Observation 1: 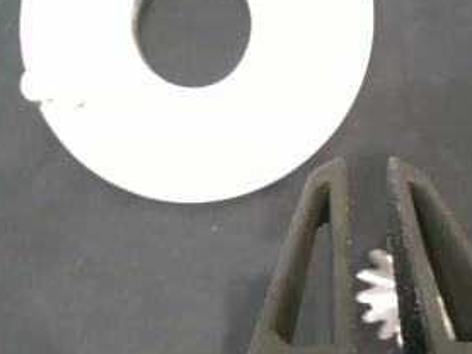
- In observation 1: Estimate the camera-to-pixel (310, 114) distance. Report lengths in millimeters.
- approximately 212 millimetres
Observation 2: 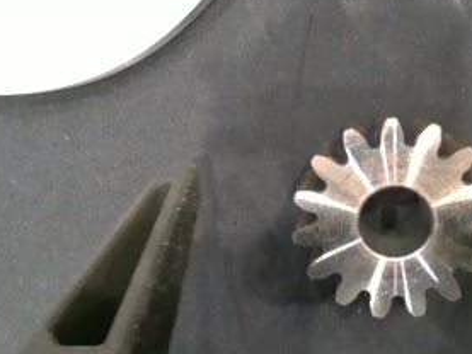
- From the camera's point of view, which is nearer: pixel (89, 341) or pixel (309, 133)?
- pixel (89, 341)
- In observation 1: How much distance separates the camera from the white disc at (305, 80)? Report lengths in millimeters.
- approximately 212 millimetres
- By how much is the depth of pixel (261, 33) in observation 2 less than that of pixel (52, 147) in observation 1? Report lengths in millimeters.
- 110 millimetres
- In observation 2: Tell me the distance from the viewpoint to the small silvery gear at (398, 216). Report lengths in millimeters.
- approximately 124 millimetres
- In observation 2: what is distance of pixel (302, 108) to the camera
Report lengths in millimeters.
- approximately 134 millimetres
